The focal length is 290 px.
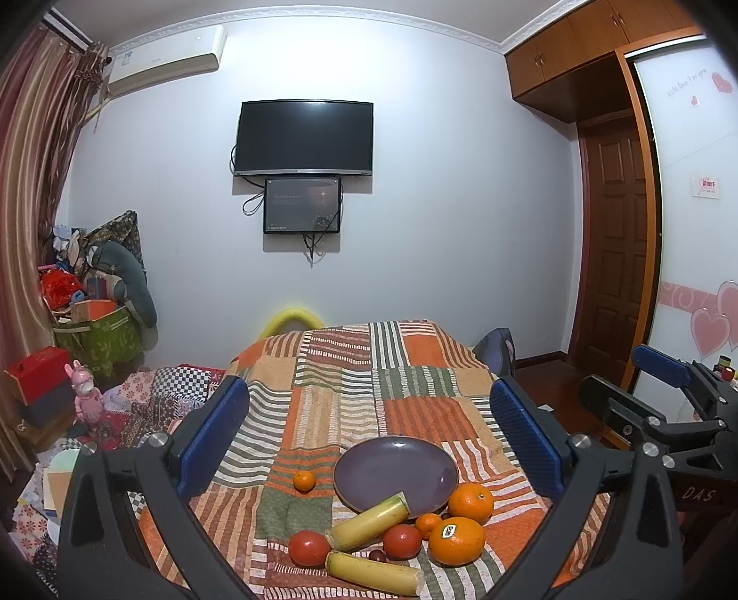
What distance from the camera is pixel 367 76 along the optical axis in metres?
1.342

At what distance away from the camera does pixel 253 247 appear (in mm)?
1444

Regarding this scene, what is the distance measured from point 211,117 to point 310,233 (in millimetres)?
941

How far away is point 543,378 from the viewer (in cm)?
183.2

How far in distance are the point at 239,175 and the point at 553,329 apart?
244.9cm

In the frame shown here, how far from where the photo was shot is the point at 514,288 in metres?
1.830

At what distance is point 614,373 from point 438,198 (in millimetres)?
1791

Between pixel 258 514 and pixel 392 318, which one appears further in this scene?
pixel 392 318

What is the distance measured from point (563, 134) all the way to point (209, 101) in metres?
2.566

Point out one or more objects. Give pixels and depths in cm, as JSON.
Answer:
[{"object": "small mandarin", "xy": [428, 525], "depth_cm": 27.5}, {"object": "wall TV", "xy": [304, 138], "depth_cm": 130.4}, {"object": "empty purple plate", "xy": [395, 467], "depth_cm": 41.8}, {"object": "wooden door", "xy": [614, 237], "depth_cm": 148.2}, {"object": "striped patchwork cloth", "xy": [351, 397], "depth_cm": 64.0}]

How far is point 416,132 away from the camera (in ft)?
4.847

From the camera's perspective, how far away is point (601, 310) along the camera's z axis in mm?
1649

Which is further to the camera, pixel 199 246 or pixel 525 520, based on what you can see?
pixel 199 246

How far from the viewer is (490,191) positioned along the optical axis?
1.646 meters

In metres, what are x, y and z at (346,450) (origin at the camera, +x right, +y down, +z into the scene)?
(-0.038, 0.259, 0.449)

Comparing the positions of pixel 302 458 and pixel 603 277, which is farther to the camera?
pixel 603 277

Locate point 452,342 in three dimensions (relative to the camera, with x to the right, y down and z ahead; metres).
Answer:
(0.277, 0.140, 0.929)

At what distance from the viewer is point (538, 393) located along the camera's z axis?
5.418 ft
